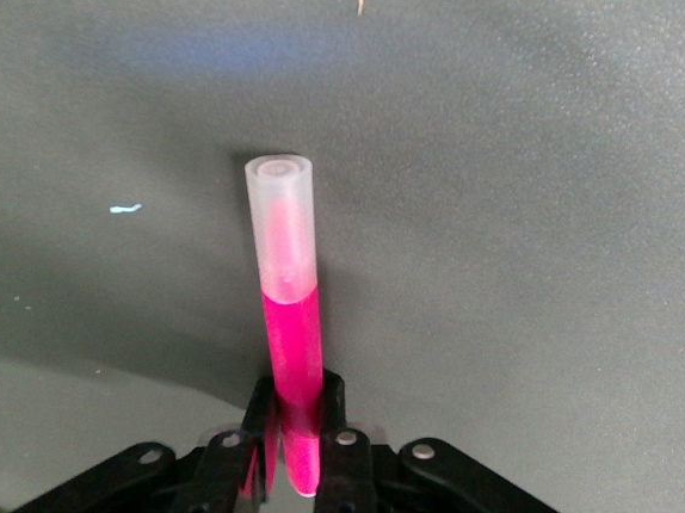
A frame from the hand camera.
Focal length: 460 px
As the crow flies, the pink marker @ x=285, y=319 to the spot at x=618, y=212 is 93 mm.
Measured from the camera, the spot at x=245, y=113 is 106 mm away.
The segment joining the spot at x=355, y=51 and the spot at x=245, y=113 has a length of 28 mm.
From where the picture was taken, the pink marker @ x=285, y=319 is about 126 mm away.
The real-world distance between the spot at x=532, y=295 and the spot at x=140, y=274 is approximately 114 mm.
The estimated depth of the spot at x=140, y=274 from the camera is 130 mm.
